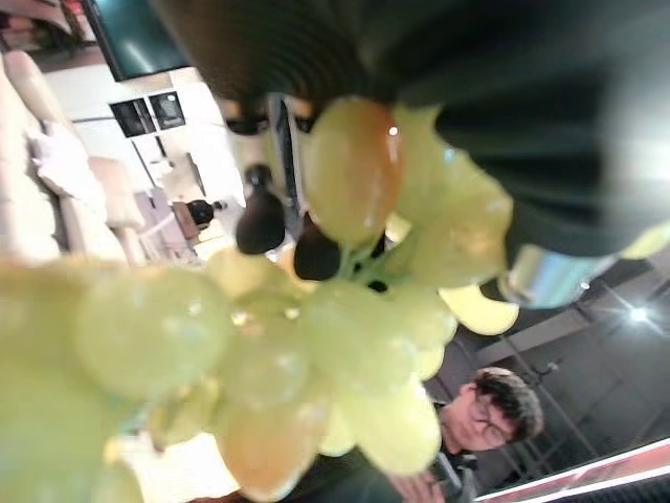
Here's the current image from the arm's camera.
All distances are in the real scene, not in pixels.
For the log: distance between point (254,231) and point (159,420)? around 2.2 inches
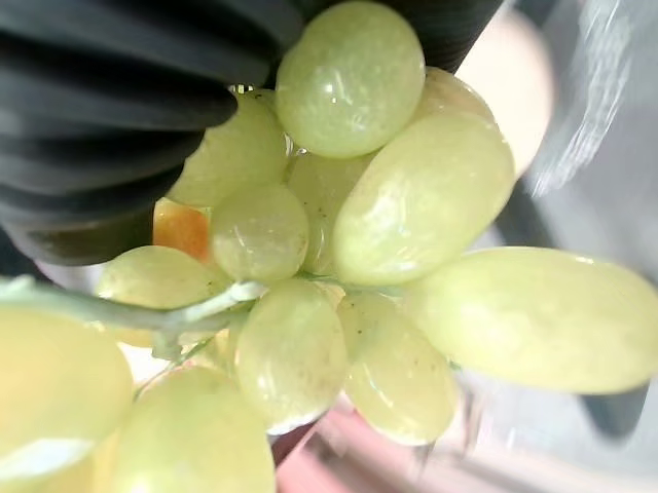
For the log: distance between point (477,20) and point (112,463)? around 5.8 inches
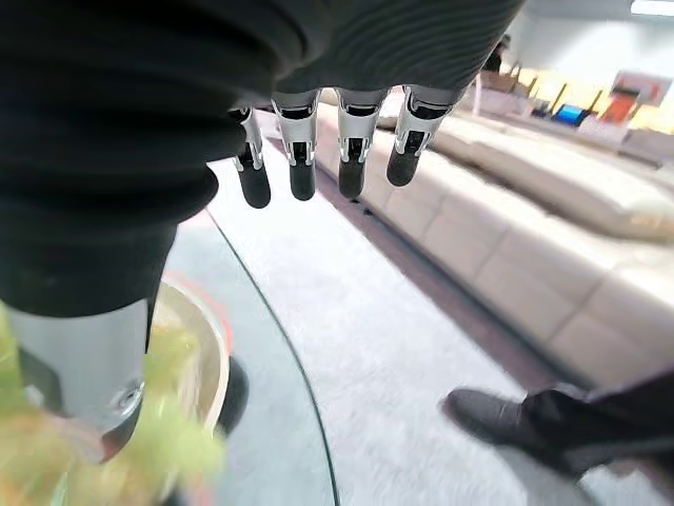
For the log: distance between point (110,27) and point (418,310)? around 38.8 inches
